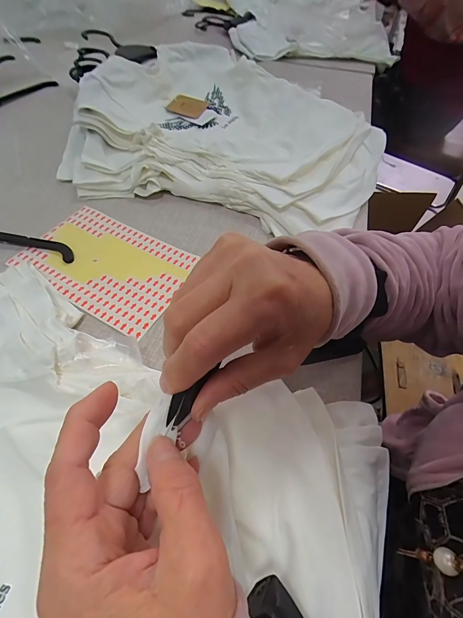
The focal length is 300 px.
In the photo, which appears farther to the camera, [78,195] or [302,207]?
[78,195]

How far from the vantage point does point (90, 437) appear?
0.133 meters

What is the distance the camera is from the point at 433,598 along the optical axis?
7.62 inches

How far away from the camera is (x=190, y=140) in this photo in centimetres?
43.4

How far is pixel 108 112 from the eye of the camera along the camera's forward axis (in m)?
0.426

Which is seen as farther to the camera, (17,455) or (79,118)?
(79,118)

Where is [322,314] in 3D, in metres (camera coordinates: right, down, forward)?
(0.051, 0.003, 0.169)

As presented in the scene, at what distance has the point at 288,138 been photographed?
472mm

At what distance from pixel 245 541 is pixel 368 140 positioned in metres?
0.533

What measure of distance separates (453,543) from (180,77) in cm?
72.7

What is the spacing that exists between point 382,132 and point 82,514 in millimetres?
631

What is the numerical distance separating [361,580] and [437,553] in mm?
50

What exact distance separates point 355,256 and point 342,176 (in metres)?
0.248

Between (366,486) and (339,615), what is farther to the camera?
(366,486)

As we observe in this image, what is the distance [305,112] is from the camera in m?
0.494

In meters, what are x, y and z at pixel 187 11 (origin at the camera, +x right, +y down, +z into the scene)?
(-0.149, -0.992, 1.001)

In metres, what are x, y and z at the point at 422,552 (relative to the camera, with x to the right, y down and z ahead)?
(0.129, 0.164, 0.202)

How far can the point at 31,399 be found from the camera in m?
0.236

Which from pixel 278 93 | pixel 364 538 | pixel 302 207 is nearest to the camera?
pixel 364 538

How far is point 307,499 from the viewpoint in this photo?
0.206 metres

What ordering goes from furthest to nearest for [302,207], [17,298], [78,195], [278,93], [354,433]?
[278,93]
[78,195]
[302,207]
[17,298]
[354,433]

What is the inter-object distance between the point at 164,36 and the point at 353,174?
902mm

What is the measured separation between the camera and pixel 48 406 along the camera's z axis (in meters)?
0.234
